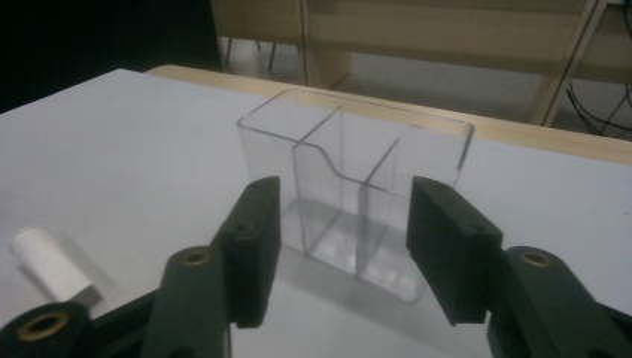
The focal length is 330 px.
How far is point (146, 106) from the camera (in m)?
0.467
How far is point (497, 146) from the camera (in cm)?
34.3
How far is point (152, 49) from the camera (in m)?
1.158
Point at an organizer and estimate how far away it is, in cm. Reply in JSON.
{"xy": [348, 227], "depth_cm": 19.9}
